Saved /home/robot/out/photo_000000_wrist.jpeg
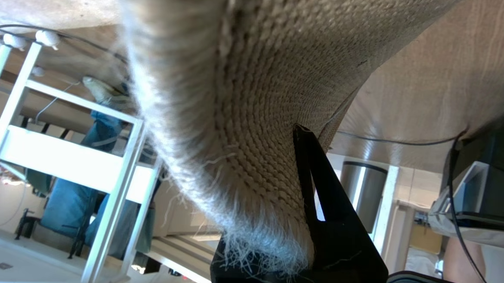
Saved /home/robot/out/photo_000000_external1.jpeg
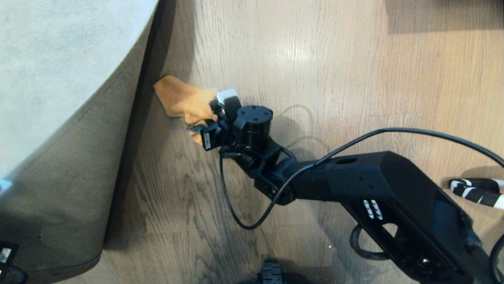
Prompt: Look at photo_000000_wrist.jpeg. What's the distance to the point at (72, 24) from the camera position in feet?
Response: around 2 feet

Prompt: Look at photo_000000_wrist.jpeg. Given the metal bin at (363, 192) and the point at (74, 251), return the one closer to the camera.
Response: the point at (74, 251)

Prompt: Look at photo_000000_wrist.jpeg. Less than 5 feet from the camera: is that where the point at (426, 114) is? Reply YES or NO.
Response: YES

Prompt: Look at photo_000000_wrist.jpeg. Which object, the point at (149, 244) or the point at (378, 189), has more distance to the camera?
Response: the point at (149, 244)

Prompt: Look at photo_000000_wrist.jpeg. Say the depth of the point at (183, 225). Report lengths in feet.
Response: around 8 feet

